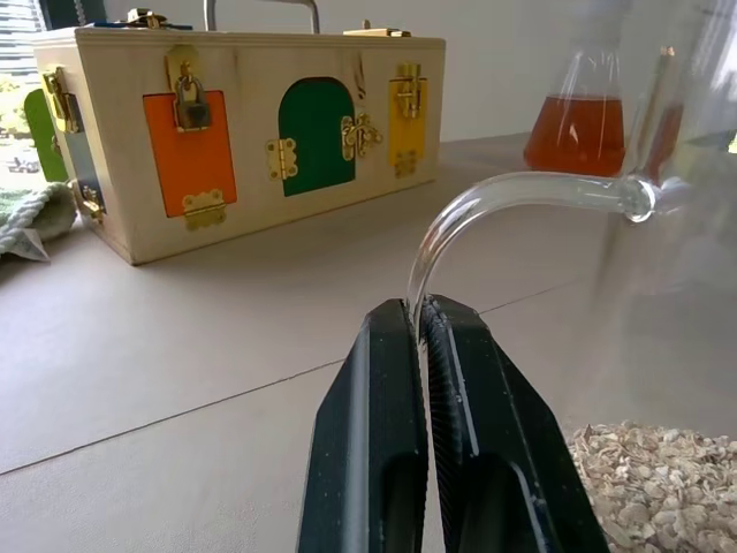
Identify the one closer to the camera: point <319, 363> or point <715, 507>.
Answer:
point <715, 507>
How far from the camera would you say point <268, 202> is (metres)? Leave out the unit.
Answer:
0.337
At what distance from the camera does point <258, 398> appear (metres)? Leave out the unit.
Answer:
0.183
